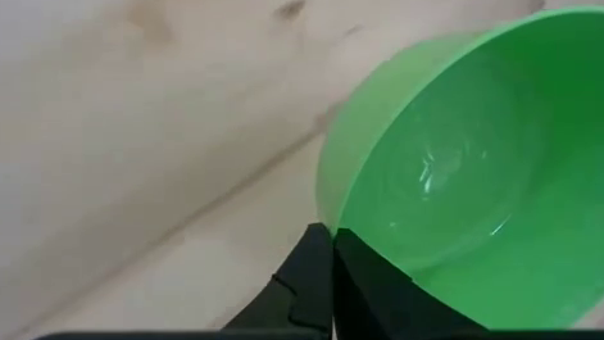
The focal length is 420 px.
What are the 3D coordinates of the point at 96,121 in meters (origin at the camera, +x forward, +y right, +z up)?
(0.206, -0.104, 0.025)

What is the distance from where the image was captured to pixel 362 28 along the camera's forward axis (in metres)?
0.26

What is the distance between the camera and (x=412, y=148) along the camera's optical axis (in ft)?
0.53

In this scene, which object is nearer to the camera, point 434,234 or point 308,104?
point 434,234

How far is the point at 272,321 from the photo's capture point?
6.0 centimetres

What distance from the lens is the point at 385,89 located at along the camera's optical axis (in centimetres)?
12.8

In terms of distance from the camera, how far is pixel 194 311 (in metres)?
0.23

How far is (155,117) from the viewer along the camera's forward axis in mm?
216

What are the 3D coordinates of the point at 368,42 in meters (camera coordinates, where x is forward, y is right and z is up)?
(0.266, 0.042, 0.081)

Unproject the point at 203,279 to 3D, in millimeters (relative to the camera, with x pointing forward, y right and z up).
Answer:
(229, -55, -61)

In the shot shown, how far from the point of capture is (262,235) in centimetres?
24.2

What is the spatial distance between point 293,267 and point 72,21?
0.19 meters

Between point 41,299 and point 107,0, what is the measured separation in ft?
0.50

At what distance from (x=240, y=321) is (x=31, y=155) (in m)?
0.19

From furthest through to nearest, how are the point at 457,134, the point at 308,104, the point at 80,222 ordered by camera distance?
the point at 308,104, the point at 80,222, the point at 457,134

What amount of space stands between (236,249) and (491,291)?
0.13 meters

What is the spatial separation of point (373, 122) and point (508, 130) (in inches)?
3.24

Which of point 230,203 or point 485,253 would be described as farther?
point 230,203

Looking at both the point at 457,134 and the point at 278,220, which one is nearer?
the point at 457,134

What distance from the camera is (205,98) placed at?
226mm

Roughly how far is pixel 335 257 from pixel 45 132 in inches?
6.94

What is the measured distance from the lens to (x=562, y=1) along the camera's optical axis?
1.109 feet

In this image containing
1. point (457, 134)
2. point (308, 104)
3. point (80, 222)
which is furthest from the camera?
point (308, 104)
